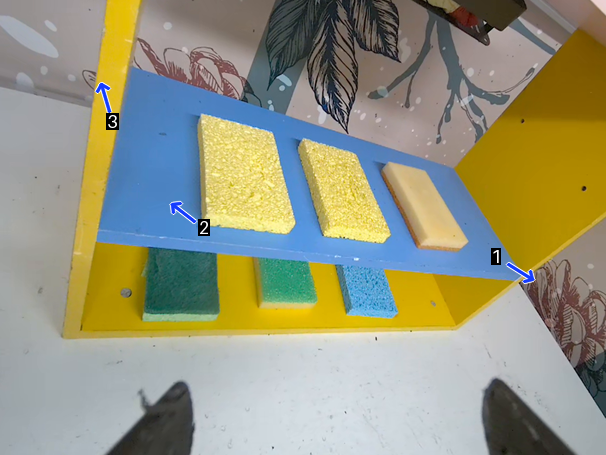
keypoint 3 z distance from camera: 18.1 cm
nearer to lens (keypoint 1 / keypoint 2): keypoint 2
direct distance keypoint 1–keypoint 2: 81.8 cm
